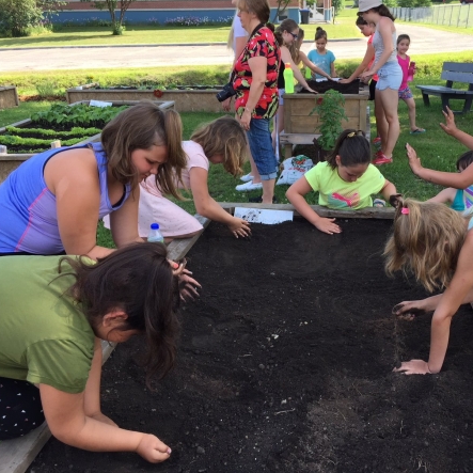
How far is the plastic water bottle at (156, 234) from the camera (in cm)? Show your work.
Edge pixels: (155, 222), (155, 242)
True size ≈ 13.2 cm
Apparent size = 242 − 222 = 20 px
Focal length ≈ 540 px
Depth = focal length × true size / apparent size = 540 × 13.2 / 20 = 356.4 cm
